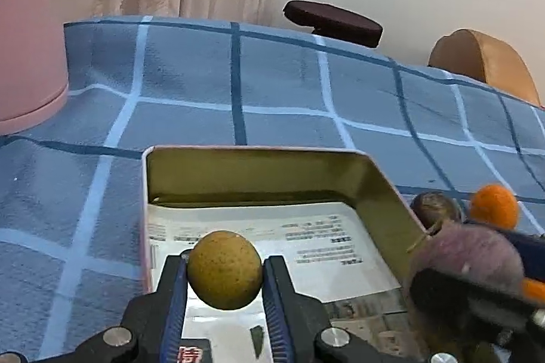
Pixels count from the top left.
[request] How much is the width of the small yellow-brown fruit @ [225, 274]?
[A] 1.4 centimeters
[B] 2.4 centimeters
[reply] B
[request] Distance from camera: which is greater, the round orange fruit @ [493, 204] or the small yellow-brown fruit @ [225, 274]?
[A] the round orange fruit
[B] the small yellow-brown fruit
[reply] A
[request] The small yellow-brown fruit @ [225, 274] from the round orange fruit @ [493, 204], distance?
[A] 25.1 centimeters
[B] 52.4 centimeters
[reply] A
